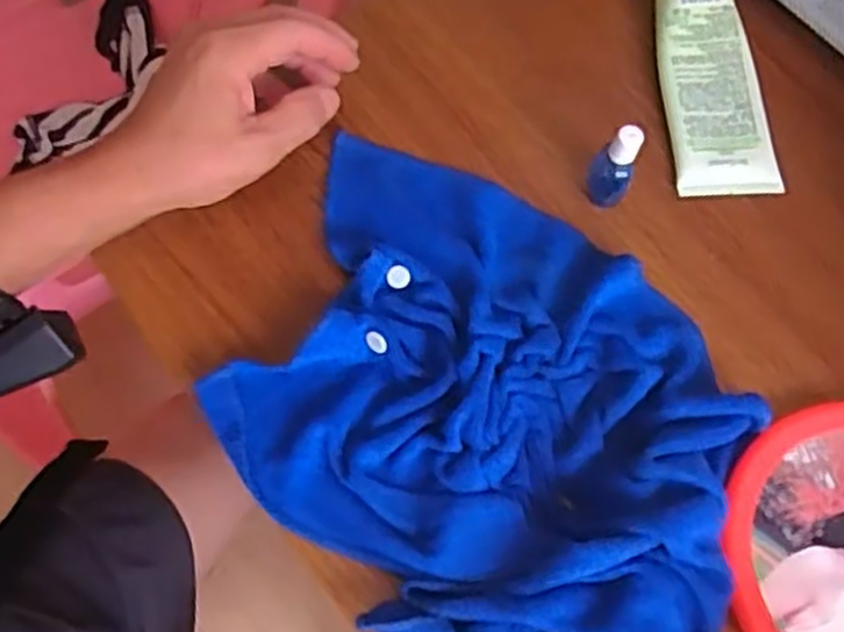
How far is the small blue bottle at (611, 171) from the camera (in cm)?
45.8
